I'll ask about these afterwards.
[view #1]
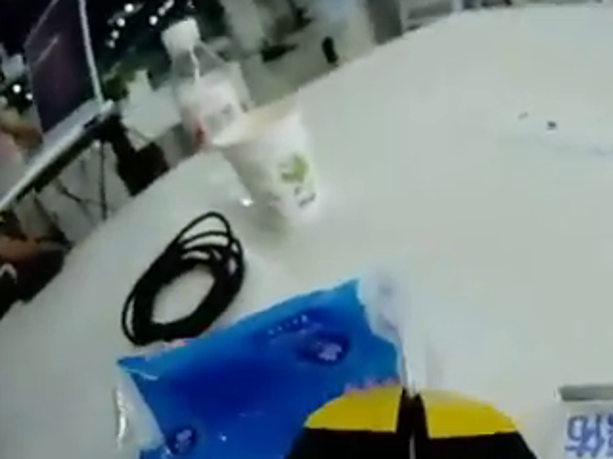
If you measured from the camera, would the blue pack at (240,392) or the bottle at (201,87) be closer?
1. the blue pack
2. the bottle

1

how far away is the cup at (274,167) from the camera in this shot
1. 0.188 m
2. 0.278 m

2

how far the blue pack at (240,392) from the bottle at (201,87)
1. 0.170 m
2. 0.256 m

2

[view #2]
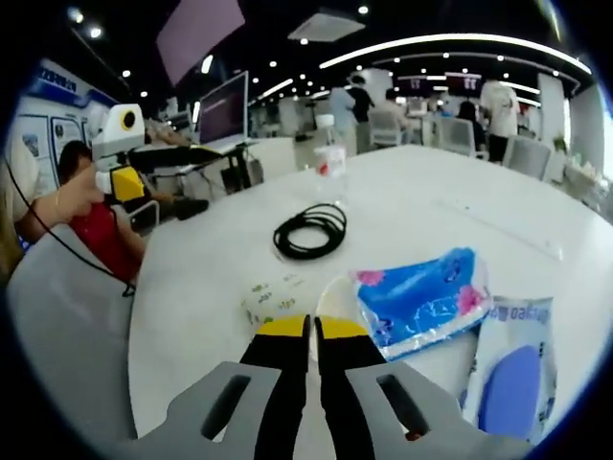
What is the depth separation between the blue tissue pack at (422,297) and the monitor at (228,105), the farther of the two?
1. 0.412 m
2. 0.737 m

1

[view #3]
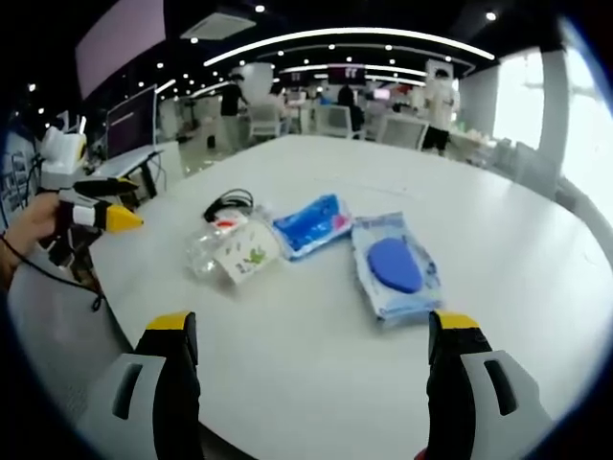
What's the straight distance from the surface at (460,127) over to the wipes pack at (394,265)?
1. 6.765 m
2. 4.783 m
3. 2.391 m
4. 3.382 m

4

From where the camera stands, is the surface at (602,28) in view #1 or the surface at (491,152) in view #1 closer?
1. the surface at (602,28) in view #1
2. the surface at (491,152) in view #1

2

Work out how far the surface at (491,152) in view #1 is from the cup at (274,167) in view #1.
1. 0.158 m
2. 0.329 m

1

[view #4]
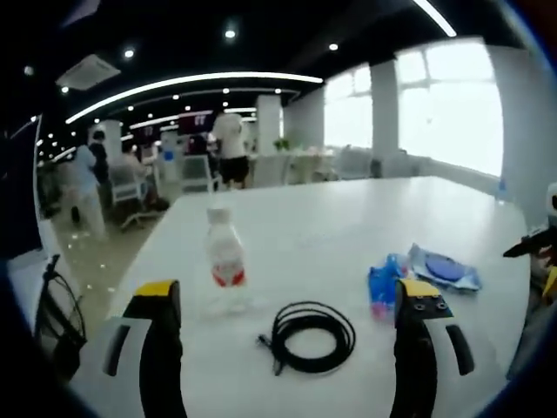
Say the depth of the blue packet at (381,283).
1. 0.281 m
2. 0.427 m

1

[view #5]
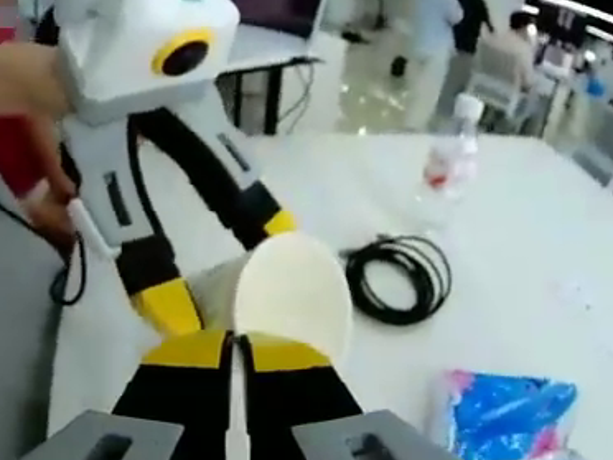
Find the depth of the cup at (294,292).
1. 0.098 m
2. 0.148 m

2

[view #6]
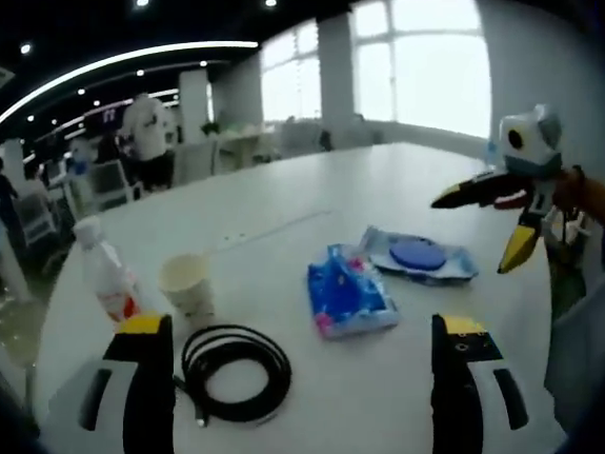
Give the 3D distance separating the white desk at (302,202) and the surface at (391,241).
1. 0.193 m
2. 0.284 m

2

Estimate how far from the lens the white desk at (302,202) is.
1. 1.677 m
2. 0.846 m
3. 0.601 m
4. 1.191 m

3

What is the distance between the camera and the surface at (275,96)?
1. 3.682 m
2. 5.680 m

1

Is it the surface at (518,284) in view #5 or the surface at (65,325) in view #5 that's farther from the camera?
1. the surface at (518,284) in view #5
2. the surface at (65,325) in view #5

1

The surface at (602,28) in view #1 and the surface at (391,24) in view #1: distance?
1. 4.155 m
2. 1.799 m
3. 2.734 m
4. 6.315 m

3

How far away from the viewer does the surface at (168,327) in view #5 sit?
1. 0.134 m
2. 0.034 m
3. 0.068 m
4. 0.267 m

1

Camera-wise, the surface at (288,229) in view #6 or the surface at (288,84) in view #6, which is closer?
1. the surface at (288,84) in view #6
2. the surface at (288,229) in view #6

2

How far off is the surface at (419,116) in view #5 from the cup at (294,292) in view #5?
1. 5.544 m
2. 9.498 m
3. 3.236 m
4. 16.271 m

3

